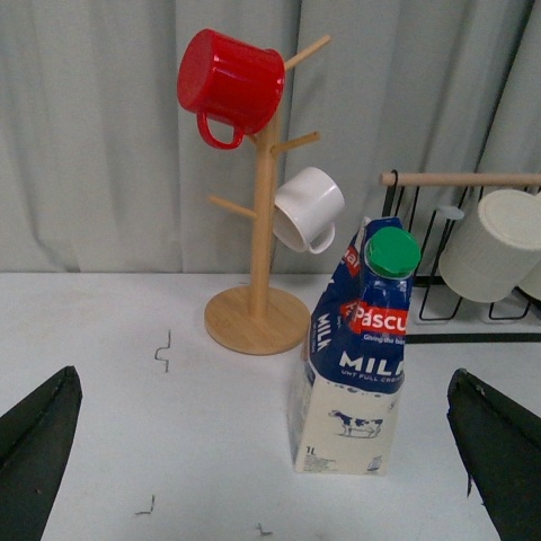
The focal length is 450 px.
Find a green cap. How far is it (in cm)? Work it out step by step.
Pixel: (393, 253)
Edges: (374, 234), (412, 272)
Size in the image = sqrt((412 - 374)**2 + (272 - 234)**2) = 54 px
Physical size ~ 3.2 cm
Depth = focal length * physical size / size in the image = 450 * 3.2 / 54 = 26.7 cm
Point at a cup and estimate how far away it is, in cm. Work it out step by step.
Pixel: (231, 79)
Edges: (178, 77), (276, 109)
Size in the image = sqrt((276 - 178)**2 + (109 - 77)**2) = 103 px
Physical size ~ 8.9 cm
Depth = focal length * physical size / size in the image = 450 * 8.9 / 103 = 38.9 cm
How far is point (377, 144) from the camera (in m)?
0.52
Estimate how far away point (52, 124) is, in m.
0.50
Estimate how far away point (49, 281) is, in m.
0.64
